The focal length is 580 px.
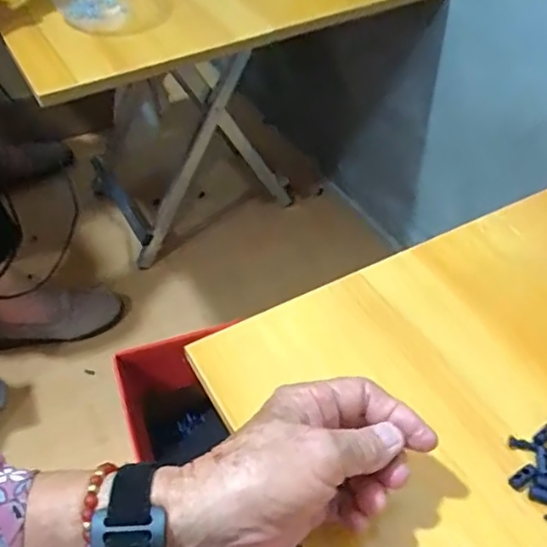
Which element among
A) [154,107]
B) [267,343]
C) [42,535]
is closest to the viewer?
[42,535]

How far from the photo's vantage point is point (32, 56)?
82.3 centimetres

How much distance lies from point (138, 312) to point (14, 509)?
2.841 ft

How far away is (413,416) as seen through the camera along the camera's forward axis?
32.2 cm

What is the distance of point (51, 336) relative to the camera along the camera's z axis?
1.02 m

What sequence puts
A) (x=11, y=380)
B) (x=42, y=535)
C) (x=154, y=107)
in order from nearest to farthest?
(x=42, y=535) → (x=11, y=380) → (x=154, y=107)

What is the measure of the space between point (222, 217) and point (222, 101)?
0.34 meters

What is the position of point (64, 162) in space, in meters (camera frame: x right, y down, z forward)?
(-0.546, -0.287, 1.497)

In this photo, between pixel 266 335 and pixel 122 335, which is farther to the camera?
pixel 122 335

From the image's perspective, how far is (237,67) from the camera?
3.049 ft

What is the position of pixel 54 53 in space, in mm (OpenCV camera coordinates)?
(-312, -311, 827)

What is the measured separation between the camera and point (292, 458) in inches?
10.71

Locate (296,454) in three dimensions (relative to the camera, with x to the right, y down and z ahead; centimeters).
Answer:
(1.1, 8.7, 27.3)

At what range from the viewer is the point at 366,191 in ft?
4.52

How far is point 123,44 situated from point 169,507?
0.71 metres

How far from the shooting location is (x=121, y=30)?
0.77 m

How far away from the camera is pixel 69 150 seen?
1.46 meters

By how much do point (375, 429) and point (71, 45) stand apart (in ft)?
2.37

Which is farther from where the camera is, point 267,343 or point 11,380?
point 11,380

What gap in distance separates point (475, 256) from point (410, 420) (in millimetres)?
218

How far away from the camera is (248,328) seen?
0.44 metres

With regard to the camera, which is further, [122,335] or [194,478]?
[122,335]

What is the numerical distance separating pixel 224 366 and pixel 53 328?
0.69 meters
